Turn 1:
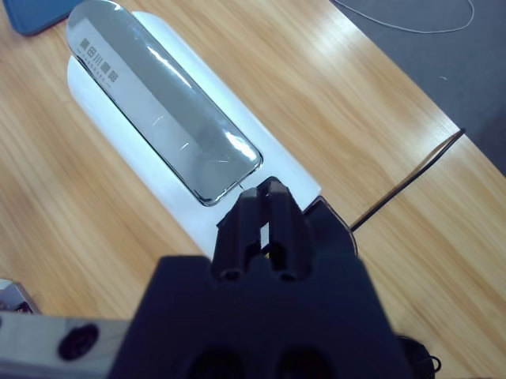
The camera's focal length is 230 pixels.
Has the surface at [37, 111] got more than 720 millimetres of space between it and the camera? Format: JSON {"answer": false}
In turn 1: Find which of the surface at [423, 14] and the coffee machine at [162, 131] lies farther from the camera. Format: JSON {"answer": "surface at [423, 14]"}
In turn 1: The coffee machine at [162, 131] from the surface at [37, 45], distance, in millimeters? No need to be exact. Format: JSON {"answer_mm": 470}
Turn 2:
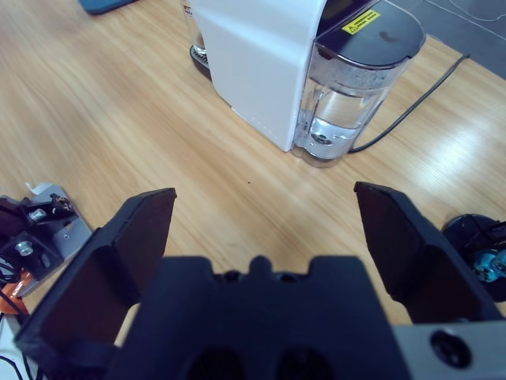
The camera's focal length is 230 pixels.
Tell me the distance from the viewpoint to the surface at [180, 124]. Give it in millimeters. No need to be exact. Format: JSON {"answer_mm": 377}
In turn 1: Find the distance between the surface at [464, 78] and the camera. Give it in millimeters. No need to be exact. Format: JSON {"answer_mm": 1246}
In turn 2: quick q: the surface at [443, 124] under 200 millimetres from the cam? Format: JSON {"answer": false}
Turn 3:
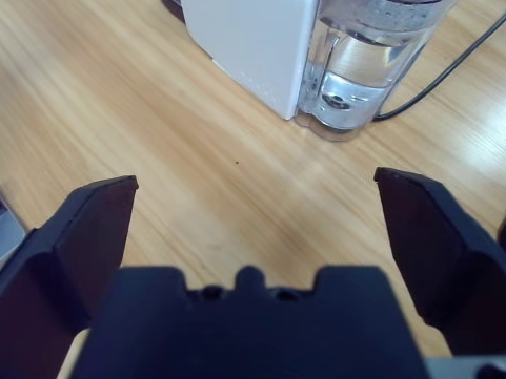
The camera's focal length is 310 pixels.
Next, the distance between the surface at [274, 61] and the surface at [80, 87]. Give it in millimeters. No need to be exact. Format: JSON {"answer_mm": 234}
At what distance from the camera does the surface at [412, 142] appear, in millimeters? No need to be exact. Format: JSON {"answer_mm": 337}
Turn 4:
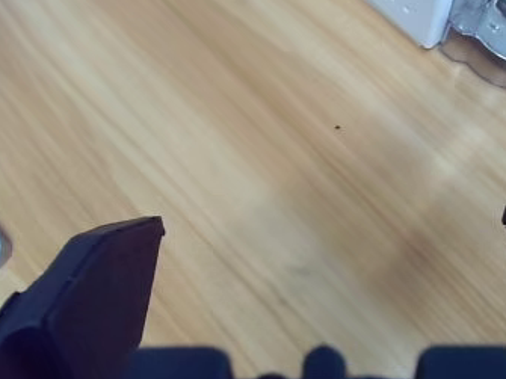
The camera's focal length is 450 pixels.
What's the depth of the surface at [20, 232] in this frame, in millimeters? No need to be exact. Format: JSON {"answer_mm": 298}
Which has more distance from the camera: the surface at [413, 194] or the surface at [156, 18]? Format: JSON {"answer": "surface at [156, 18]"}
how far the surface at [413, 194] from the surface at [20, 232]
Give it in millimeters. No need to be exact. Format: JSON {"answer_mm": 240}
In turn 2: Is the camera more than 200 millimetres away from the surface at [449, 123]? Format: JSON {"answer": true}
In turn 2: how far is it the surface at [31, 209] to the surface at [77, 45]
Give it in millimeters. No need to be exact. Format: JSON {"answer_mm": 377}
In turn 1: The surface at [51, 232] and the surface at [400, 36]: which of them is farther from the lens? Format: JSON {"answer": "surface at [400, 36]"}
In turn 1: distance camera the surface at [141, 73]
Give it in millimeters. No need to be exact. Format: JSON {"answer_mm": 152}
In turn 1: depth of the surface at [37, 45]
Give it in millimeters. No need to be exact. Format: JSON {"answer_mm": 394}
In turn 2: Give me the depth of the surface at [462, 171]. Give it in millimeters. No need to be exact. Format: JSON {"answer_mm": 344}
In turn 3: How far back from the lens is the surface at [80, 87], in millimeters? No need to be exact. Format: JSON {"answer_mm": 364}
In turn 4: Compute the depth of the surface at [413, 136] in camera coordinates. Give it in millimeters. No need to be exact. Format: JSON {"answer_mm": 265}
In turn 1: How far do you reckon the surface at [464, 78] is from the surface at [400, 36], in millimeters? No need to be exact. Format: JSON {"answer_mm": 421}
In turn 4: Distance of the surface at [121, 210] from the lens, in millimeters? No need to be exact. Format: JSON {"answer_mm": 289}
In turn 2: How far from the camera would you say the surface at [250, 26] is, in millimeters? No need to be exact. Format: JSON {"answer_mm": 240}
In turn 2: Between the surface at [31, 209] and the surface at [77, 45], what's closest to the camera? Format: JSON {"answer": "surface at [31, 209]"}
